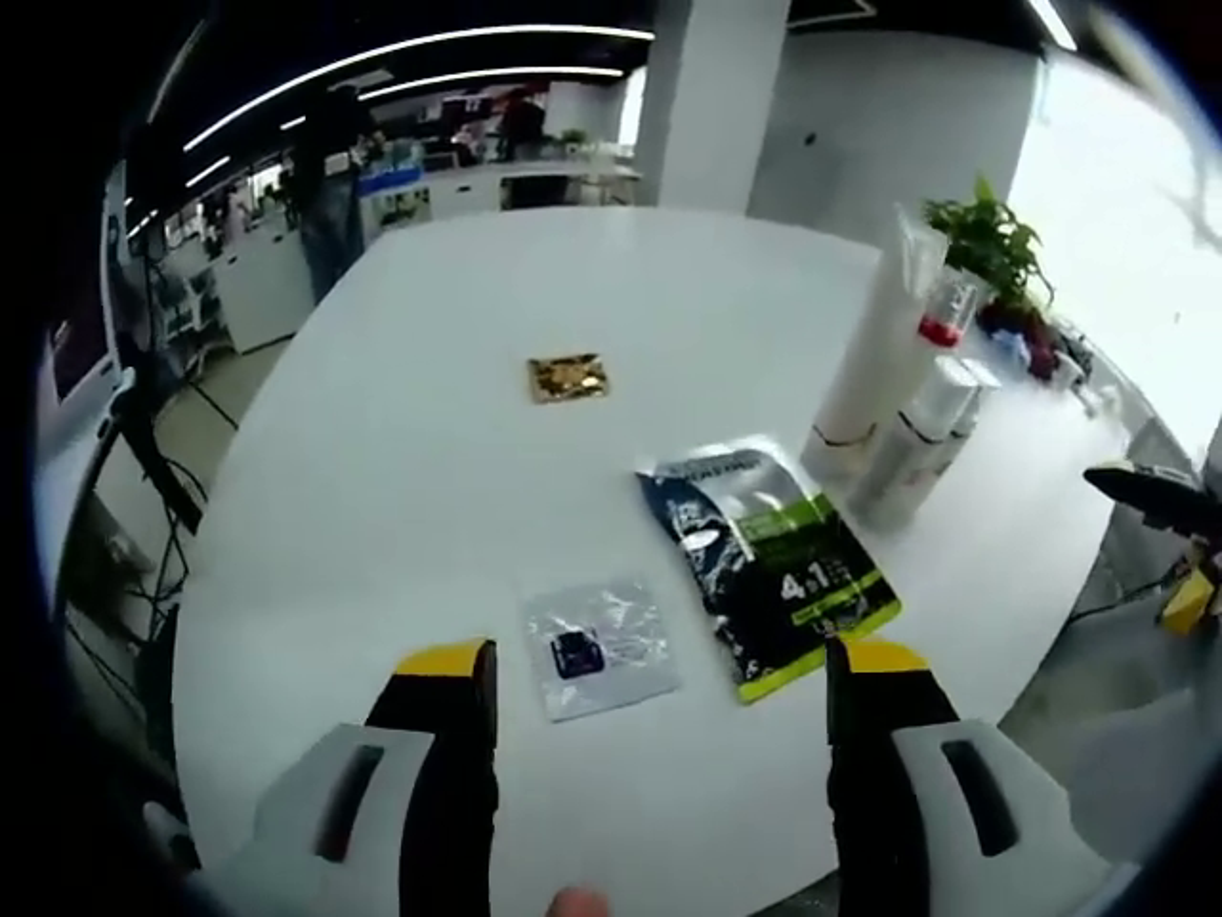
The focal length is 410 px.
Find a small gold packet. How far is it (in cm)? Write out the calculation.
Pixel: (566, 377)
Endpoints: (531, 382), (605, 374)
Apparent size = √((605 − 531)² + (382 − 374)²) = 74 px
Physical size ≈ 6.1 cm
Depth = focal length × physical size / apparent size = 410 × 6.1 / 74 = 33.8 cm
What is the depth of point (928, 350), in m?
0.20
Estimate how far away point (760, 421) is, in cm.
30.9
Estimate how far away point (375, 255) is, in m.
0.57
